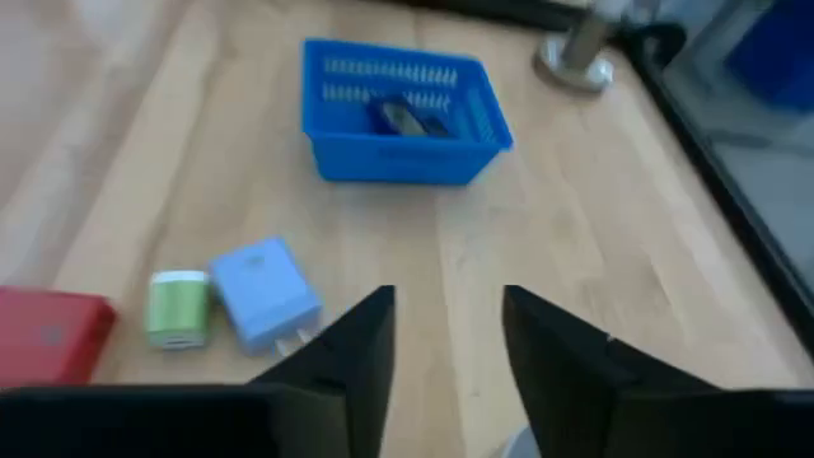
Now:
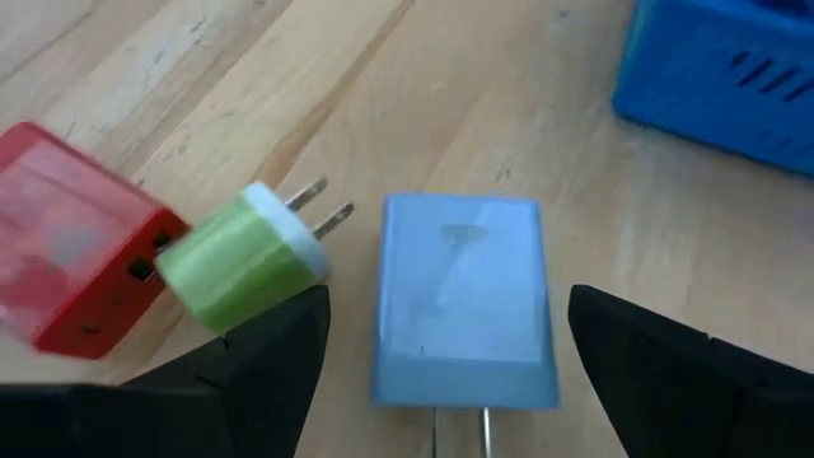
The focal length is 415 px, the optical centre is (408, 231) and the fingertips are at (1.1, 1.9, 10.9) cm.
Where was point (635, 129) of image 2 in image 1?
[339, 183]
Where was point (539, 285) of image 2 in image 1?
[298, 270]
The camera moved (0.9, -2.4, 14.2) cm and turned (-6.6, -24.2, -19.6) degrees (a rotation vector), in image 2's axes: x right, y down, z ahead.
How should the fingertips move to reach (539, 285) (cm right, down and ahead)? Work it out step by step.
In image 1: (298, 270)
Lens distortion: small
Without the rotation = (298, 270) rotated by (6.6, 24.2, 19.6) degrees = (475, 213)
Disparity in y = 213 - 285 = -72 px
Pixels from centre = 213 - 231 = -18 px
Depth = (focal length * move down - pixels from centre * move ahead) / disparity = (415 * (-2.4) - (-18) * 14.2) / (-72) = (-996 - (-255.6)) / (-72) = -740.4 / (-72) = 10.3 cm
Right of the camera = (x - centre x) * depth / focal length = (539 - 408) * 10.3 / 415 = 3.3 cm
Down from the camera = (y - centre y) * depth / focal length = (285 - 231) * 10.3 / 415 = 1.3 cm
From the fingertips = (right, down, depth) - fingertips = (3.3, 1.3, 10.3) - (1.1, 1.9, 10.9) = (2.2, -0.6, -0.6) cm
Is that point where the fingertips would close? maybe
